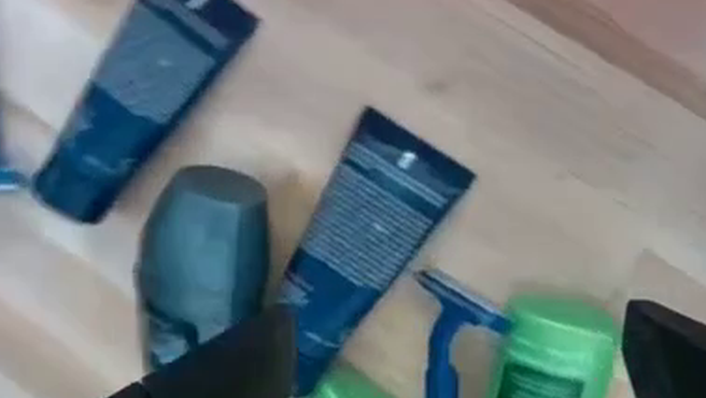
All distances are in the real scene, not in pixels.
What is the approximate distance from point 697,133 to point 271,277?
158 millimetres

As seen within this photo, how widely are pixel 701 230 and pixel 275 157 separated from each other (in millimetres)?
151

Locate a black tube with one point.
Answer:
[363, 236]

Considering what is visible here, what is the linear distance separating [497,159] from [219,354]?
14.2 cm

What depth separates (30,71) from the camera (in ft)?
0.885

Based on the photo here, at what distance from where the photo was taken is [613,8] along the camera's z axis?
7.31 inches

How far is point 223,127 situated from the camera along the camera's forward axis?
0.241 m

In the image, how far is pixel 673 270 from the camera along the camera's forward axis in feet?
0.620

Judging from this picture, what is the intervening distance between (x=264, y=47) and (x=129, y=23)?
5.0 cm

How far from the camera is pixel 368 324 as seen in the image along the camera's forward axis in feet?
0.753

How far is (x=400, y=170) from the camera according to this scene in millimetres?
211

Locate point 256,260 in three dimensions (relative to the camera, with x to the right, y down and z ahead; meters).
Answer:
(-0.032, 0.021, 0.212)

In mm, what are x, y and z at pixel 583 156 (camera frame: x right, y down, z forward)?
(76, -14, 195)

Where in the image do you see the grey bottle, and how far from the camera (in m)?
(200, 253), 0.205 m

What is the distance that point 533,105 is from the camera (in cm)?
19.8

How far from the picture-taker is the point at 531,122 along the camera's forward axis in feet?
0.654

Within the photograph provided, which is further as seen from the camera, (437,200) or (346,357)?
(346,357)
